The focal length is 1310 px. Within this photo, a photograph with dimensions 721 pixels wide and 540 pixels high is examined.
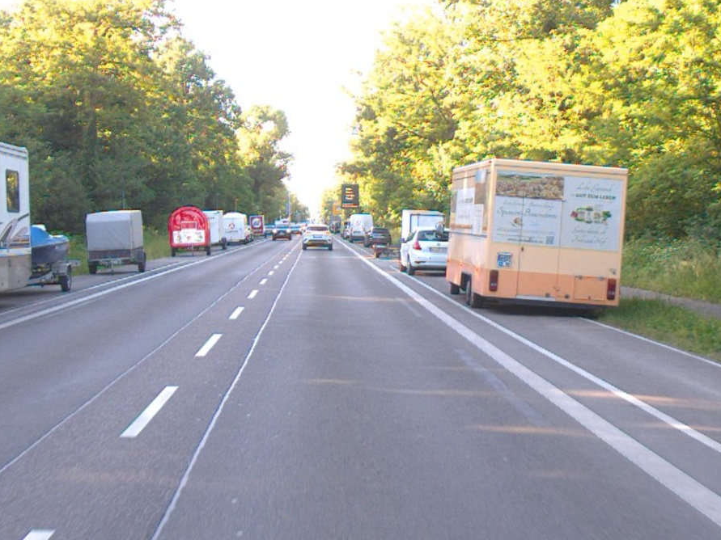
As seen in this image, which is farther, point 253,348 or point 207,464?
point 253,348

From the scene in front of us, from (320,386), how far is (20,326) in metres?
8.97

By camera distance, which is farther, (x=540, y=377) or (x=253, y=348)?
(x=253, y=348)

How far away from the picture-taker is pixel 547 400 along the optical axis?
1171 cm

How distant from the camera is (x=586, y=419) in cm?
1053

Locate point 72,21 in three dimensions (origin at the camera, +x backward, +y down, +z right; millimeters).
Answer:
(-72744, -13324, -16166)

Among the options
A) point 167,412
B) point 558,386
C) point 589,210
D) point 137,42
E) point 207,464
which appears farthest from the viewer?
point 137,42

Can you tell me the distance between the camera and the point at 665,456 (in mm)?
9000

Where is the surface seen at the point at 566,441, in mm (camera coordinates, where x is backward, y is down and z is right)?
(-9366, 1167, 1464)

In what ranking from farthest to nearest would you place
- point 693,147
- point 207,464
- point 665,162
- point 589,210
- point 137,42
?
point 137,42, point 665,162, point 693,147, point 589,210, point 207,464

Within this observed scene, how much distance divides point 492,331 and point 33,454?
11486 mm

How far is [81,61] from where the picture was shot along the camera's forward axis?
240 feet

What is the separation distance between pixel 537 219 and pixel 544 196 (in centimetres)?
40

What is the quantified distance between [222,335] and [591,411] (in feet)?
25.6

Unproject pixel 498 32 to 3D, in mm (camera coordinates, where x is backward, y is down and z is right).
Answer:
(-62248, -10822, 6613)

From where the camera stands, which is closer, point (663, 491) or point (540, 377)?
point (663, 491)

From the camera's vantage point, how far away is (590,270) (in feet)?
78.2

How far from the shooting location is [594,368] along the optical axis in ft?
47.3

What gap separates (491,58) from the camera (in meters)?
61.4

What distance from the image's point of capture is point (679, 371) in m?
14.5

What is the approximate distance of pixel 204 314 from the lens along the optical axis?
2212 centimetres

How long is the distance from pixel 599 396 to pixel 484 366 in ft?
8.00

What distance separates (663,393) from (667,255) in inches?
927
